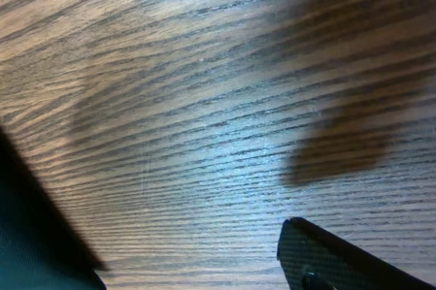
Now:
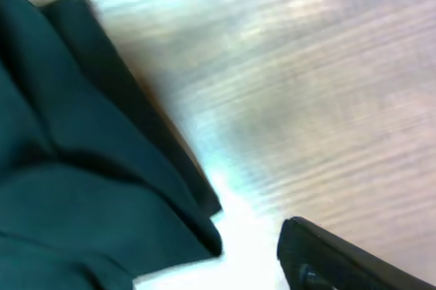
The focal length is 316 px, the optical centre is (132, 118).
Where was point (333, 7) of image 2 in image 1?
[257, 34]
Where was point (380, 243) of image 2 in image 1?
out of view
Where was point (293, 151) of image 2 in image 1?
[218, 247]
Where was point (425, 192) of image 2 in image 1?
out of view
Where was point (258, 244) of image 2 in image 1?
out of view
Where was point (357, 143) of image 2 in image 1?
hidden
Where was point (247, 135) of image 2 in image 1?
[144, 213]
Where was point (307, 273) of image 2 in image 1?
on the gripper
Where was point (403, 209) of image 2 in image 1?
out of view
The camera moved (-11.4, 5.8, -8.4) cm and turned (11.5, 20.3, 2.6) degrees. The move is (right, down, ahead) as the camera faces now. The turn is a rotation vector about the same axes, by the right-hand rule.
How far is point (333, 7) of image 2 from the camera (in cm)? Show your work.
Match in image 1: (257, 34)
Lens distortion: small
With the camera's turn undone = (257, 34) rotated by (-11.5, -20.3, -2.6) degrees = (135, 101)
Shift in x = 135 - 333 = -198 px
Pixels from centre = 135 - 132 = 3 px
Depth = (focal length · move right - pixels from centre · move ahead) / shift = (316 · (-11.4) - 3 · (-8.4)) / (-198) = (-3602.4 - (-25.2)) / (-198) = -3577.2 / (-198) = 18.1 cm
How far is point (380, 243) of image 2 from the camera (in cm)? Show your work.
Match in image 1: out of view, so can't triangulate
Depth by eye ≈ 23.1 cm
